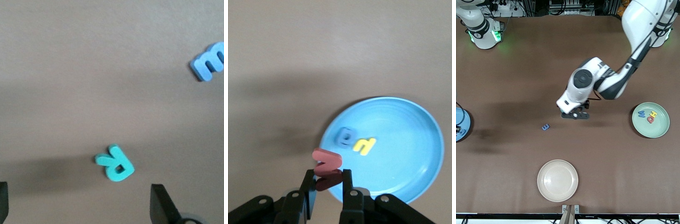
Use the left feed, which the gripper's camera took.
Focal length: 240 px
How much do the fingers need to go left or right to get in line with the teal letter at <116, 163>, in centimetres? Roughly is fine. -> right 3 centimetres
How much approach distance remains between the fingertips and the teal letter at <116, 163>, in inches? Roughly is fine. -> 3 inches
